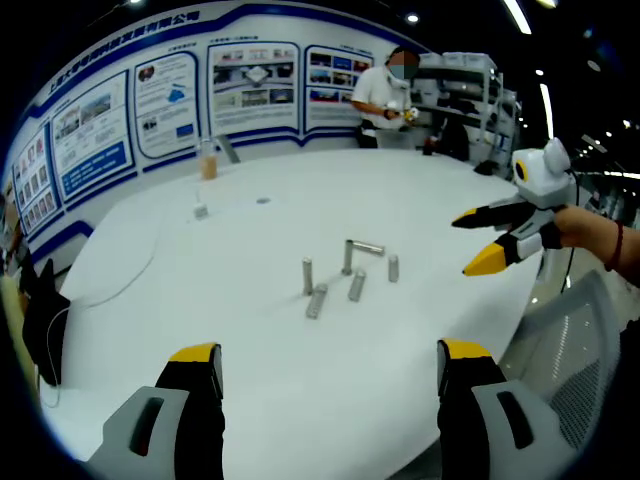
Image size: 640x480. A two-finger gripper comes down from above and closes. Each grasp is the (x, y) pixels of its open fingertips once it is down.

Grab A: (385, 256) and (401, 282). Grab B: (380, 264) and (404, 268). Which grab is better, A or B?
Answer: B

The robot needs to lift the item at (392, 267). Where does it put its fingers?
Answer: [[381, 266], [404, 269]]

